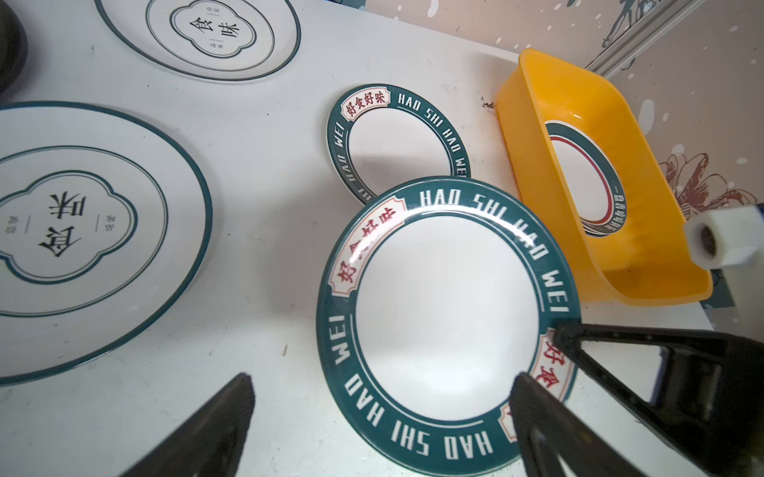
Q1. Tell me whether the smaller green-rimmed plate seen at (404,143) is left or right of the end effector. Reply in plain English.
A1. To line up with the smaller green-rimmed plate seen at (404,143), the gripper must shift right.

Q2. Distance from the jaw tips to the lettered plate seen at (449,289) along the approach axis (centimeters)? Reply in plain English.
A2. Measured along the approach axis, the fingertips are short of the lettered plate seen at (449,289) by 9.5 cm.

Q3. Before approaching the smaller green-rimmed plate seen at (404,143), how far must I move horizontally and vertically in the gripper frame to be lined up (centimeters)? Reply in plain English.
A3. To center the smaller green-rimmed plate seen at (404,143) on the tool axis, the gripper moves 3.4 cm to the right and 3.2 cm up.

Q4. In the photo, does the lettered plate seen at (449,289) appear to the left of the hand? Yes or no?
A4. no

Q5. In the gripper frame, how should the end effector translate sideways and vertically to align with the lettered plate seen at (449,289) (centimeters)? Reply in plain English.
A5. The in-plane displacement from the gripper axis to the lettered plate seen at (449,289) amounts to 5.2 cm to the right and 3.4 cm down.

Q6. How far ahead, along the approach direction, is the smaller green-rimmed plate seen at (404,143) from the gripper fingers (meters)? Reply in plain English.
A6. The along-axis distance from the fingertips to the smaller green-rimmed plate seen at (404,143) works out to 0.279 m.

